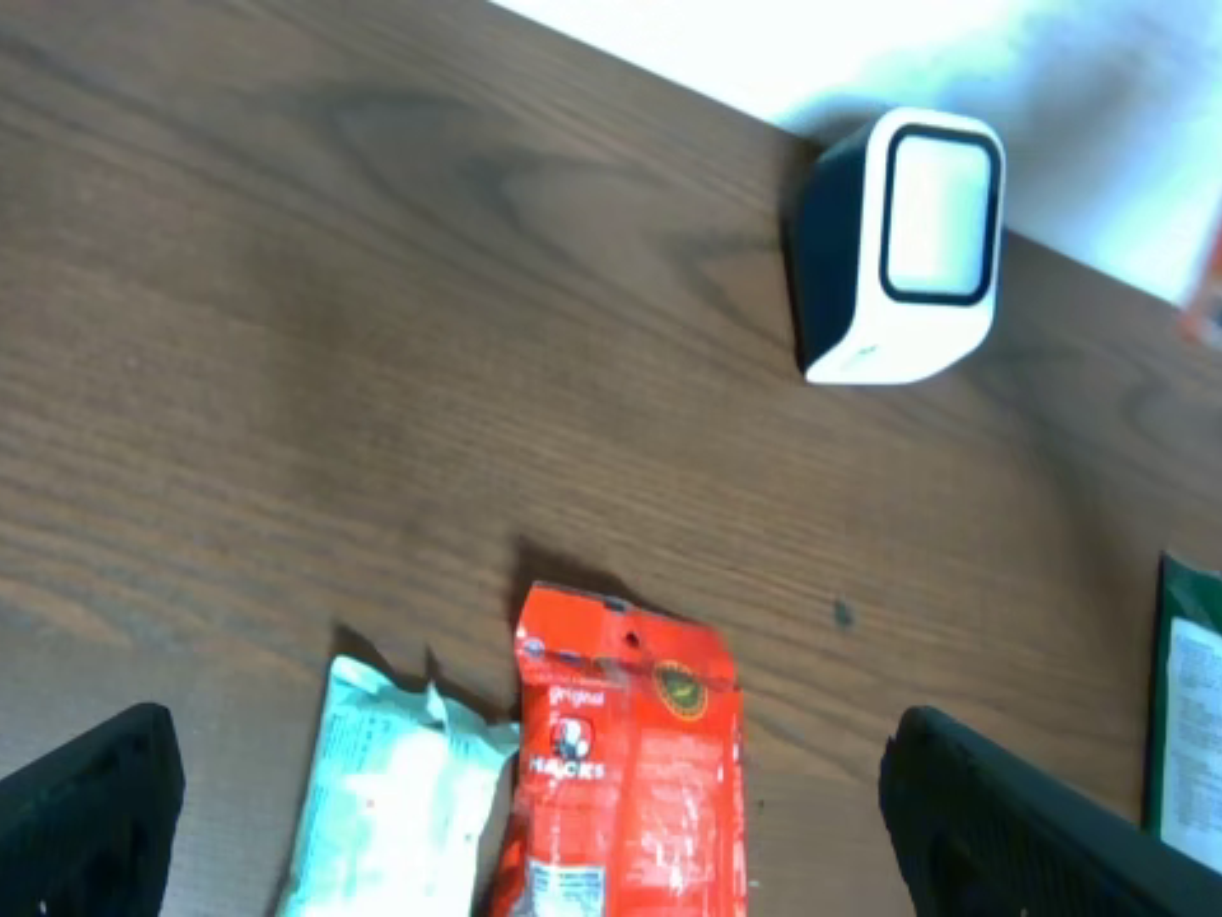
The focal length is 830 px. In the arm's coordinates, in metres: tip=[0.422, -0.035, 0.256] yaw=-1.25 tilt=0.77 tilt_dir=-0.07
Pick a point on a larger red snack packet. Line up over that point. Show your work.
Larger red snack packet: pixel (625, 844)
Where the gripper would land: (293, 687)
Error right in the image: about 0.131 m
Error up in the image: about -0.060 m
Image right, in the arm's axes = (cos(yaw), sin(yaw)) = (cos(-1.25), sin(-1.25)) = (0.315, -0.949)
Image up, in the arm's axes = (-sin(yaw), cos(yaw)) = (0.949, 0.315)
Move = error right * image right + error up * image up = 0.131 * (0.315, -0.949) + (-0.060) * (0.949, 0.315) = (-0.016, -0.143) m
Goal = tip + move = (0.422, -0.035) + (-0.016, -0.143) = (0.406, -0.178) m
Length of the move = sqrt((-0.016)^2 + (-0.143)^2) = 0.144 m
Lined up before moving (within 0.02 m)? 0.144 >= 0.02, so no
